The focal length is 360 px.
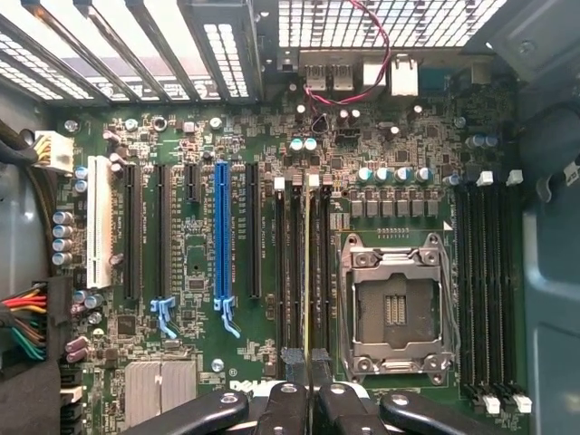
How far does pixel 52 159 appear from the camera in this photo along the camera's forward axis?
8.77 inches

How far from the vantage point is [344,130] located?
0.777 feet

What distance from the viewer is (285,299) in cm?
24.1

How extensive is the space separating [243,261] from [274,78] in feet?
0.413

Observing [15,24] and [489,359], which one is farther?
[489,359]

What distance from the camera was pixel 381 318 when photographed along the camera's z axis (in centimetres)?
24.1

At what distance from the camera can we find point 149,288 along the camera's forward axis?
242 mm

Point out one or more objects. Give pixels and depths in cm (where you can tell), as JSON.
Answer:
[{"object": "ram", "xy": [306, 272]}, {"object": "empty processor socket", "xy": [395, 309], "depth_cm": 24.2}]

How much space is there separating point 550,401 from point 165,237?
27.1cm

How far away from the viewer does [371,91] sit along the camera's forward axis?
232 mm

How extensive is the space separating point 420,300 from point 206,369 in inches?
6.00

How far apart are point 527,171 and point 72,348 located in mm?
326

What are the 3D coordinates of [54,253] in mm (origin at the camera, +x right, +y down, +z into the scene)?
(-158, 21, 238)

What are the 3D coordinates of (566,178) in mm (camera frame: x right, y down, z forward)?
(166, -26, 211)

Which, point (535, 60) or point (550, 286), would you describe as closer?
point (535, 60)

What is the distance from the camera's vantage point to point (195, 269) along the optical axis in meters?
0.243

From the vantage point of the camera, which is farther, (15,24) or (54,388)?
(54,388)

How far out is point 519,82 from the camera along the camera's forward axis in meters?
0.248
